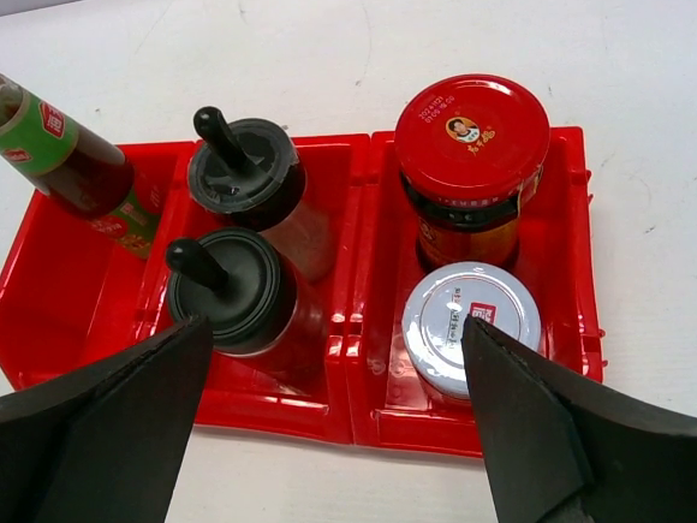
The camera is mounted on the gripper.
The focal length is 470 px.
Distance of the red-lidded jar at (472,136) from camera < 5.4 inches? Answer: no
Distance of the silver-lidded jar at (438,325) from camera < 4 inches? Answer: no
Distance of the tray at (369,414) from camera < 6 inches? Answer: no
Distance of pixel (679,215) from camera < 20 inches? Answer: yes
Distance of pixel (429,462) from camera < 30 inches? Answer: yes
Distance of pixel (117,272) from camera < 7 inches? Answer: no
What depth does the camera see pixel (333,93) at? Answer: 16.1 inches
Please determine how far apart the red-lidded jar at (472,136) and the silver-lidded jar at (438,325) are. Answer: 3.3 inches
